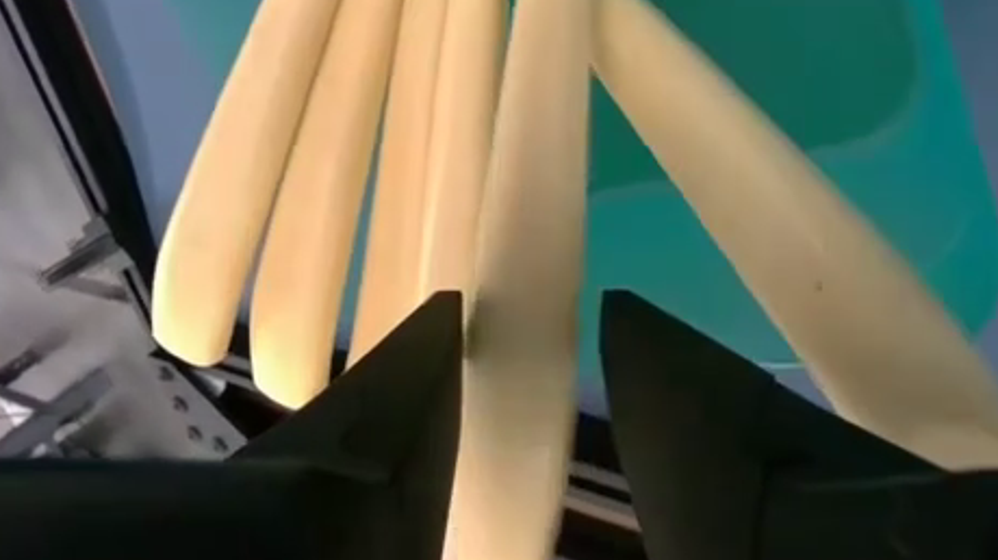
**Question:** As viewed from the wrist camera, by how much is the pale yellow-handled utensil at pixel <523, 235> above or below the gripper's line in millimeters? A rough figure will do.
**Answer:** Up: 16mm

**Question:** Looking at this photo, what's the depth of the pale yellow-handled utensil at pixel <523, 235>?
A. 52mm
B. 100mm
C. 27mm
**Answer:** B

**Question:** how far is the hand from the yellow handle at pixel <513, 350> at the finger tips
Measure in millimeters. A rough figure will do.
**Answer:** 13mm

